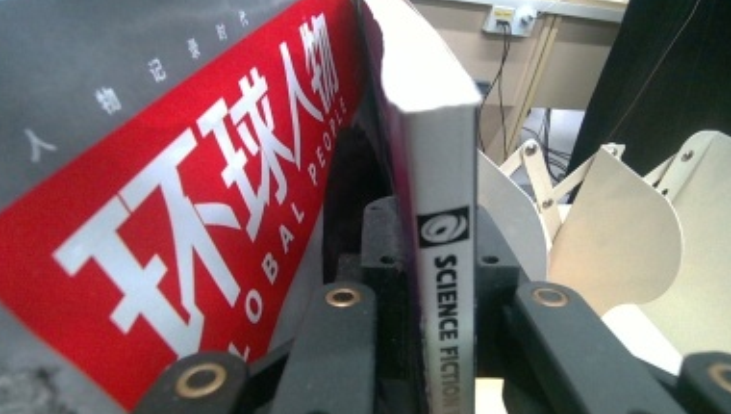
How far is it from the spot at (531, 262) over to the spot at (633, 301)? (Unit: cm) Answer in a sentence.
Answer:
The spot at (531, 262) and the spot at (633, 301) are 12.2 cm apart.
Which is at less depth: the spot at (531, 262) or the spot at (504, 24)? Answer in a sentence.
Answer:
Of the two, the spot at (531, 262) and the spot at (504, 24), the one nearest the camera is the spot at (531, 262).
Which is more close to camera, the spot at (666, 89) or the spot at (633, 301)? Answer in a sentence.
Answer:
Between the spot at (666, 89) and the spot at (633, 301), the one more in the foreground is the spot at (633, 301).
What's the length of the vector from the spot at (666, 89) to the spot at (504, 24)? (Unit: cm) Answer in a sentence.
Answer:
As the crow flies, the spot at (666, 89) to the spot at (504, 24) is 55.4 cm.
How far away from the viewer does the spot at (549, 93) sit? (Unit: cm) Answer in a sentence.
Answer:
The camera depth at the spot at (549, 93) is 164.1 cm.
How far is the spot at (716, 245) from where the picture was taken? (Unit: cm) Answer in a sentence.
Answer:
In camera coordinates, the spot at (716, 245) has a depth of 31.3 cm.
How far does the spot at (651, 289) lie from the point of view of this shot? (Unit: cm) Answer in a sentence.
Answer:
From the viewpoint of this photo, the spot at (651, 289) is 26.7 cm away.
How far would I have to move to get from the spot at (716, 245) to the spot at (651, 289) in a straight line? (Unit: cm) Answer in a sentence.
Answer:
The spot at (716, 245) and the spot at (651, 289) are 9.9 cm apart.
